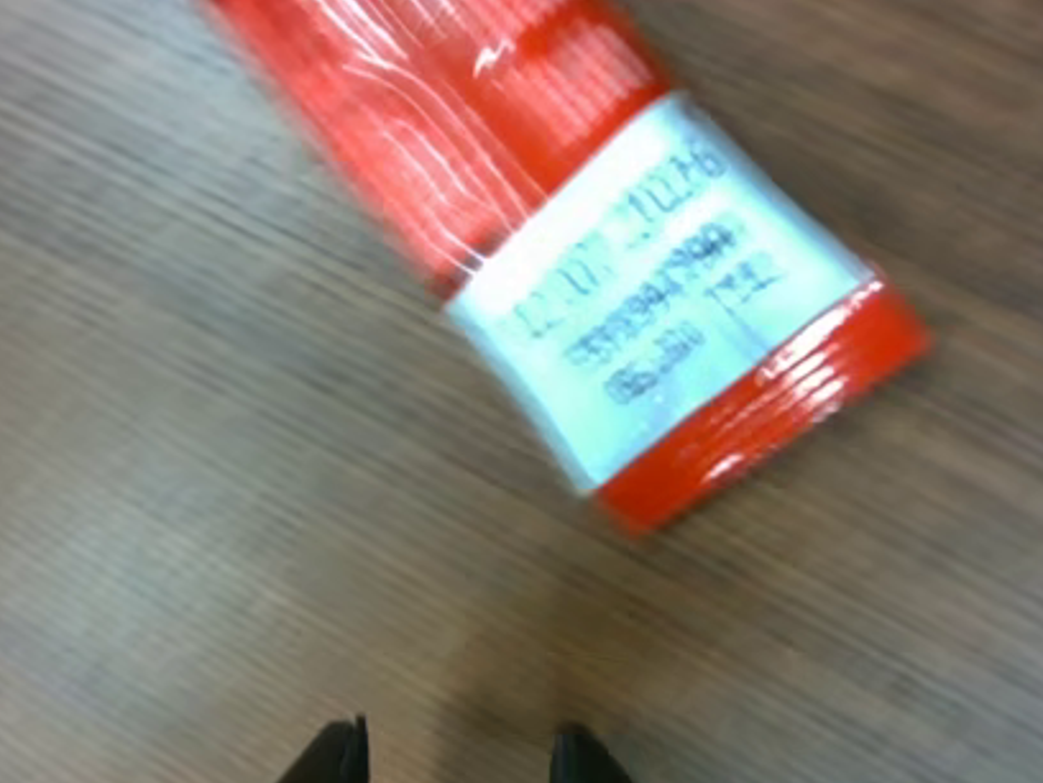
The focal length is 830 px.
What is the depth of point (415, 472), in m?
0.098
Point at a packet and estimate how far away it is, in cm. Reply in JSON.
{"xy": [492, 126], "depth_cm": 8.1}
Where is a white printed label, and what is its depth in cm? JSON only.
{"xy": [650, 303], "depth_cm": 7.9}
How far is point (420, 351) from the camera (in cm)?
9.5
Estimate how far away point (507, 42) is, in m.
0.079
